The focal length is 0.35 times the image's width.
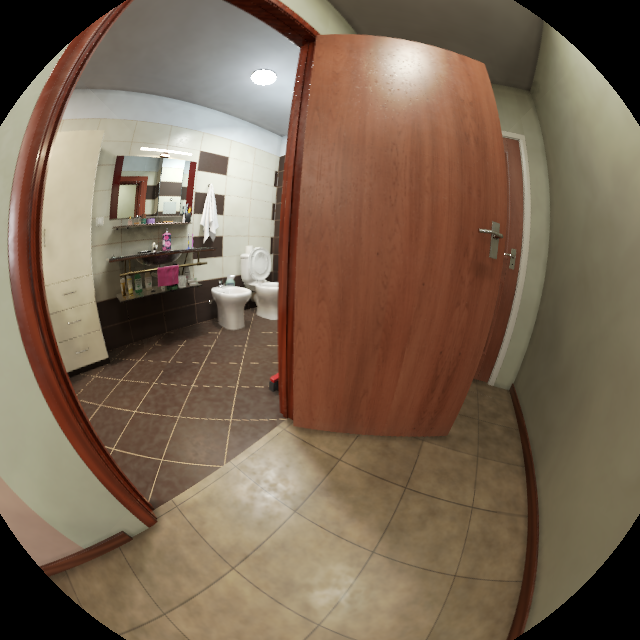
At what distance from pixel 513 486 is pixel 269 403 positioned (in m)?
1.42

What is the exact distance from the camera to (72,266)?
871mm

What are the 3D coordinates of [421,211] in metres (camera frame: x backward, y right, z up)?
(-0.690, 0.365, 0.391)

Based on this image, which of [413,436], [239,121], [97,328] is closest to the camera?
[413,436]

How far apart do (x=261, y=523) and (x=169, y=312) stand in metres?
2.17

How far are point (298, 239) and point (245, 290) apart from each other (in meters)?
1.67

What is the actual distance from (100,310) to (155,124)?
1.88 m

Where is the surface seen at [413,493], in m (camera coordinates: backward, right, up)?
(-0.685, 0.388, -0.721)

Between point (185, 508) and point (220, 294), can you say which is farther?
point (220, 294)

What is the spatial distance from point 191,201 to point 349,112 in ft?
6.48

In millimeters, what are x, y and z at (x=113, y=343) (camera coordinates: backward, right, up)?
(-1512, -1981, -225)

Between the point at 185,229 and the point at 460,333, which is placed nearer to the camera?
the point at 460,333

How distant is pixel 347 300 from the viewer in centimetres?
83.2

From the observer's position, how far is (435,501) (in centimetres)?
62.6

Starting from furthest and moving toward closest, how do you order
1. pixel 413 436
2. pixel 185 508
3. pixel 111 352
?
pixel 111 352 > pixel 413 436 > pixel 185 508

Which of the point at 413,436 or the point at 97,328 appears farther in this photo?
the point at 97,328

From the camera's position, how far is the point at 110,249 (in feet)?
4.33

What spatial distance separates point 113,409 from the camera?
34.89 inches

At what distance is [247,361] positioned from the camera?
167.8 centimetres

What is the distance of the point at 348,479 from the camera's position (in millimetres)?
780

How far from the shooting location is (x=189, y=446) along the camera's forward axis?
0.83 metres

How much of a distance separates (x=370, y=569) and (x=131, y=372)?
1883mm

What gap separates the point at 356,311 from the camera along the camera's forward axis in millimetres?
840
